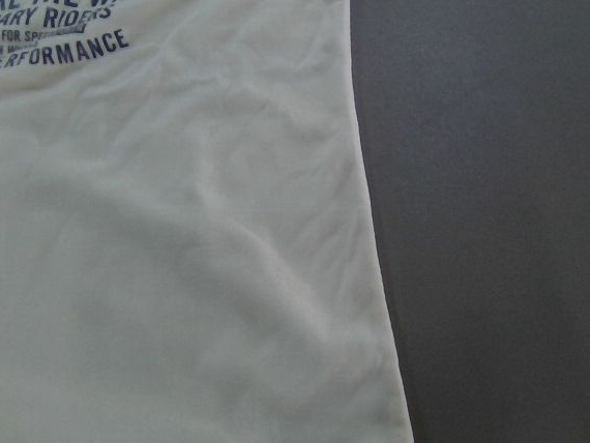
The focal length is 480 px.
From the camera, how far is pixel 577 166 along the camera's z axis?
219 mm

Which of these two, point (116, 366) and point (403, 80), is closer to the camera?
point (116, 366)

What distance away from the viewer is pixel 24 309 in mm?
211

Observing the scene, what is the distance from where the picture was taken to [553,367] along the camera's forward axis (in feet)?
0.62

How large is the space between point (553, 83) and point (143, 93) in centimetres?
20.5

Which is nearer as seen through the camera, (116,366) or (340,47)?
(116,366)

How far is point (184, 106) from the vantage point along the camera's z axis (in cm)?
24.2

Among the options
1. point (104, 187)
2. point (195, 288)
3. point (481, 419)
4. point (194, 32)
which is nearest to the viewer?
point (481, 419)

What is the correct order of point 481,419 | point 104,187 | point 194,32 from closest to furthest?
point 481,419
point 104,187
point 194,32

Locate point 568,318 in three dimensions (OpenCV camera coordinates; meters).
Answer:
(0.113, 0.040, 0.196)

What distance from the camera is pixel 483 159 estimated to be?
0.22 metres

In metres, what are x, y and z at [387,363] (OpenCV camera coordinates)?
(0.037, 0.057, 0.191)

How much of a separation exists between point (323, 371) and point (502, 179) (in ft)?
0.39

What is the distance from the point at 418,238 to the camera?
0.21 meters

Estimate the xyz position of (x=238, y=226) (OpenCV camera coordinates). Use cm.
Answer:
(-2.6, 0.2, 21.7)

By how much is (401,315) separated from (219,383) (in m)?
0.08

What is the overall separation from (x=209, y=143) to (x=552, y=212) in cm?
16.1

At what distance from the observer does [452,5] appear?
0.26 metres

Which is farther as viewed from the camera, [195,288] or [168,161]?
[168,161]

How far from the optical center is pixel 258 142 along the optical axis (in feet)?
0.76

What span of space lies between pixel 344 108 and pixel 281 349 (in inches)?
4.70

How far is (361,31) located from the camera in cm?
25.4

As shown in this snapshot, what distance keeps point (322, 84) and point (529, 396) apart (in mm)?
168
